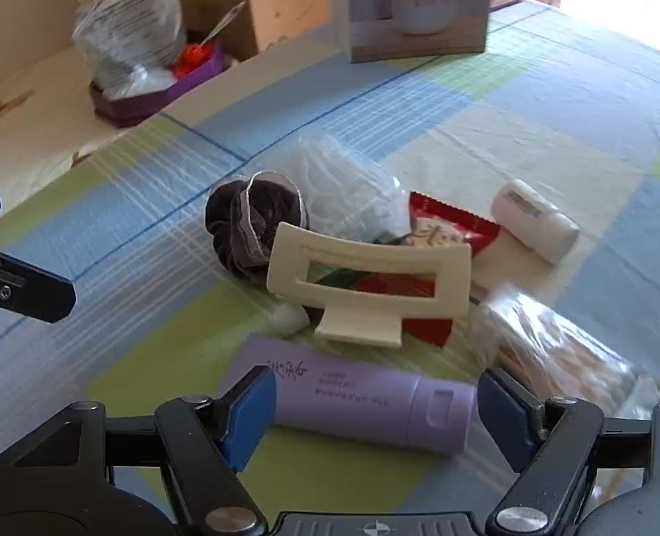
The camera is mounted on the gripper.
From the lens, pixel (466, 252) is about 199 millimeters away.
From the camera's viewpoint, the closer of pixel (161, 79) and pixel (513, 307) is pixel (513, 307).
From the viewpoint of this photo, pixel (82, 203) is 317 millimeters away.
Looking through the camera, pixel (206, 12) is about 1035 millimeters away.
Pixel (116, 144) and pixel (343, 154) differ in depth, and the closer of them is pixel (343, 154).
The straight-line distance between pixel (343, 154) and pixel (466, 252) is 114 millimeters.
